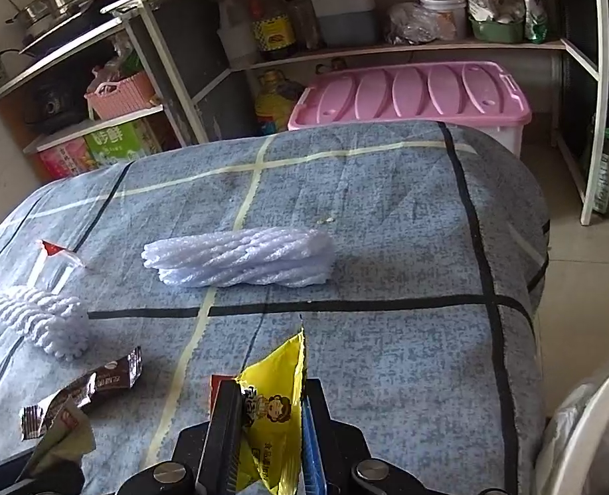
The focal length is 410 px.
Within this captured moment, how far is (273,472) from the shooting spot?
101 mm

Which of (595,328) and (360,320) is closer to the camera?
(360,320)

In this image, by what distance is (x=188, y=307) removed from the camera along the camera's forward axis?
0.787ft

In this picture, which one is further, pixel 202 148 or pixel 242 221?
pixel 202 148

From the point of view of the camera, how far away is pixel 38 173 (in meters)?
1.249

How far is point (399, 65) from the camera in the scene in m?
1.041

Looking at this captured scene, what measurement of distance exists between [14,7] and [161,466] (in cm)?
171.8

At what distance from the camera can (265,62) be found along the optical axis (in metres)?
1.111

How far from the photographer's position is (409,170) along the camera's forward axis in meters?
0.286

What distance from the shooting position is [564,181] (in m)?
1.000

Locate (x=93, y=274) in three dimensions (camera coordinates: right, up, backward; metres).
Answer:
(-0.169, -0.019, -0.298)

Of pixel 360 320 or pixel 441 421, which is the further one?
pixel 360 320

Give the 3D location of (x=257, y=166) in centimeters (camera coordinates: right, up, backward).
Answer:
(-3.9, 6.9, -34.3)

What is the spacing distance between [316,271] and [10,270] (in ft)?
1.128

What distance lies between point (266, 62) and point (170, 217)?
3.075 ft

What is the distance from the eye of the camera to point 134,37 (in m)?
0.822

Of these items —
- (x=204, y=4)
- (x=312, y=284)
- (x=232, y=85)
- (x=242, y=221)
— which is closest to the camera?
(x=312, y=284)

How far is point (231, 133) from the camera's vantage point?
120.2 cm

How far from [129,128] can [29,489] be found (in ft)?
3.800

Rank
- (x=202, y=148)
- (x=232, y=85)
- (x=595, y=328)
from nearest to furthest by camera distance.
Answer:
(x=202, y=148) → (x=595, y=328) → (x=232, y=85)

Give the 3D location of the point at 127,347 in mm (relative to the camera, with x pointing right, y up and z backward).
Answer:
(-107, -60, -226)

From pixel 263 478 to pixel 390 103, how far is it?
86.6 cm

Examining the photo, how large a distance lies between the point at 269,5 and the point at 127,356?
3.541ft
